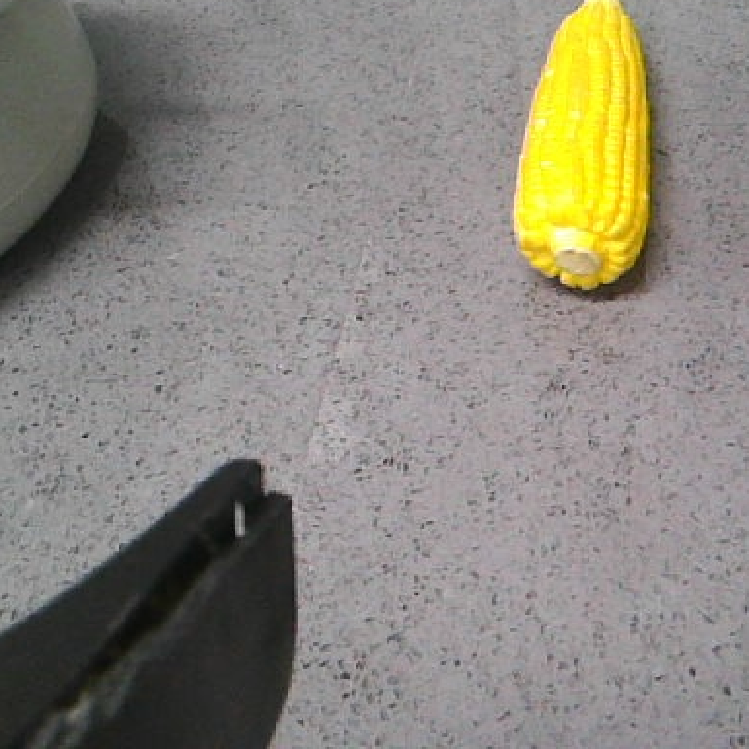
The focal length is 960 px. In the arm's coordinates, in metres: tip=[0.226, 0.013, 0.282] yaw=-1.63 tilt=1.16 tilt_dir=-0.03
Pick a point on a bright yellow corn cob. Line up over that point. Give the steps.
Bright yellow corn cob: at (584, 176)
Spot straight below the gripper: below the picture
Offset right in the picture ≈ 0.011 m
Offset up in the picture ≈ 0.213 m
Picture right, in the arm's axes = (cos(yaw), sin(yaw)) = (cos(-1.63), sin(-1.63)) = (-0.059, -0.998)
Picture up, in the arm's axes = (-sin(yaw), cos(yaw)) = (0.998, -0.059)
Move = offset right × picture right + offset up × picture up = 0.011 × (-0.059, -0.998) + 0.213 × (0.998, -0.059) = (0.212, -0.024) m
Goal = tip + move = (0.226, 0.013) + (0.212, -0.024) = (0.438, -0.011) m
Length of the move = √(0.212² + (-0.024)²) = 0.213 m
Already lined up (within 0.02 m)? 0.213 ≥ 0.02, so no
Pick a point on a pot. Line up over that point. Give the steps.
Pot: at (0, 72)
Spot straight below the gripper: below the picture
Offset right in the picture ≈ -0.199 m
Offset up in the picture ≈ 0.242 m
Picture right, in the arm's axes = (cos(yaw), sin(yaw)) = (cos(-1.63), sin(-1.63)) = (-0.059, -0.998)
Picture up, in the arm's axes = (-sin(yaw), cos(yaw)) = (0.998, -0.059)
Move = offset right × picture right + offset up × picture up = -0.199 × (-0.059, -0.998) + 0.242 × (0.998, -0.059) = (0.253, 0.184) m
Goal = tip + move = (0.226, 0.013) + (0.253, 0.184) = (0.479, 0.197) m
Length of the move = √(0.253² + 0.184²) = 0.313 m
Already lined up (within 0.02 m)? 0.313 ≥ 0.02, so no
